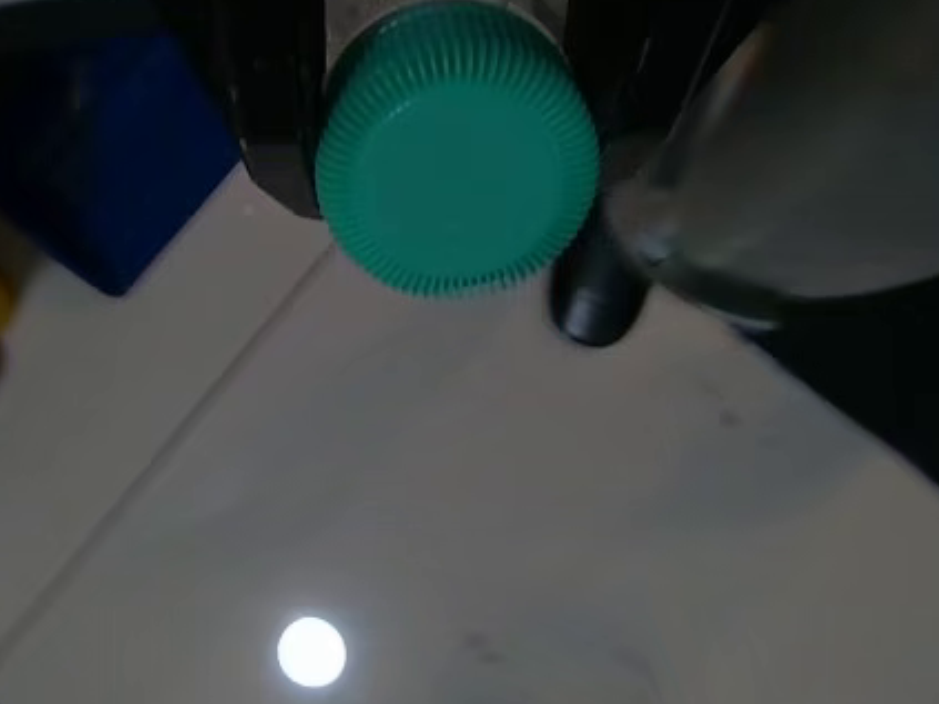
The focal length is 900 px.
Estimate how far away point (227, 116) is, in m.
0.08
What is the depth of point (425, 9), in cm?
8.2
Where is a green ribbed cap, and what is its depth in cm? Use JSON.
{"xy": [460, 158], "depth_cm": 8.4}
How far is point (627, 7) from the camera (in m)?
0.07
